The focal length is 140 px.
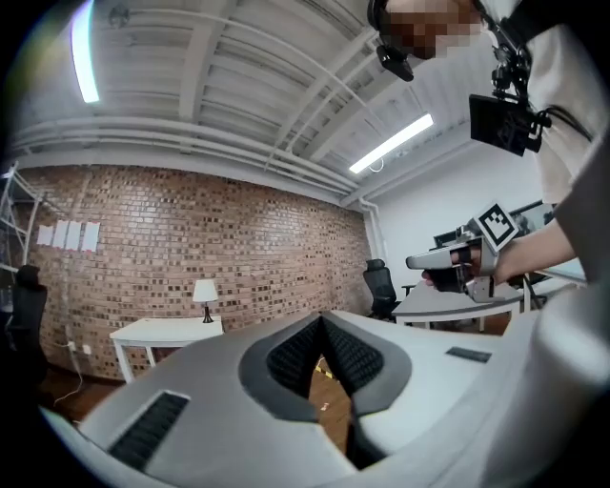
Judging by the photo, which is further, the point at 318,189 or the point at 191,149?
the point at 318,189

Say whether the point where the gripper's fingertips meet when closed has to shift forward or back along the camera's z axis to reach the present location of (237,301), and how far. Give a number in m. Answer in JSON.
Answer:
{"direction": "forward", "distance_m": 1.218}

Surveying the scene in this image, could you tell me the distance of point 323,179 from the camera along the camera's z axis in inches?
82.83

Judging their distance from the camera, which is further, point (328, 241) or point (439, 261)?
point (328, 241)

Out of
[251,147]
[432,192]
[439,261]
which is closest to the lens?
[439,261]

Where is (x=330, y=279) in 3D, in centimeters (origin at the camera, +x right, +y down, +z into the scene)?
(28.9, 60.3, 212.9)

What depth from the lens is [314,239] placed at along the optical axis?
2140mm

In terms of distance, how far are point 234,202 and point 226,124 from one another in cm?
100.5

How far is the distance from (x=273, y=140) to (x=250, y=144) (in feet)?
1.722

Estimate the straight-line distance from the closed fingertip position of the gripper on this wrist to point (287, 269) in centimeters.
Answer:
171.4

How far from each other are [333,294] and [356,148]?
232.1cm

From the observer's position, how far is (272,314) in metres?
1.499

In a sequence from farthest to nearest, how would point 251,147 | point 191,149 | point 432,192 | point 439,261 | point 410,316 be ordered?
point 432,192, point 251,147, point 191,149, point 410,316, point 439,261

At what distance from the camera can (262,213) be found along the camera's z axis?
5.745 ft

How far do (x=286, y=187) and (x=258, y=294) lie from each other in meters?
1.526

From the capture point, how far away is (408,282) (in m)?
2.292

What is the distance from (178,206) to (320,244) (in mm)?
1895

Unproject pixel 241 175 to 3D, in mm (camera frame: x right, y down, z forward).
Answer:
(-907, -841, 1670)

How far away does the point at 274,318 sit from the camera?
149.7 cm

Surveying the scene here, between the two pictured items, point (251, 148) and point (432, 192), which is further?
point (432, 192)

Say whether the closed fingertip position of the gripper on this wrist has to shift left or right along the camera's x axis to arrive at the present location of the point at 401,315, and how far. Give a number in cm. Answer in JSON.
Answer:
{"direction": "right", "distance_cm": 55.4}

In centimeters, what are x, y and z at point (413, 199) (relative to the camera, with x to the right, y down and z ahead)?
(187.2, -74.8, 226.5)

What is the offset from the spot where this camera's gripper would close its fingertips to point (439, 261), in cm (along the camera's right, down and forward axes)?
(19.5, -1.9, 7.1)

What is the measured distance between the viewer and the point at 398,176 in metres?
1.929

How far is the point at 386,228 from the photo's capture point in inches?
104.82

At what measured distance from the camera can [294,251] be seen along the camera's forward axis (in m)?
1.899

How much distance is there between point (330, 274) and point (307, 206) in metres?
1.119
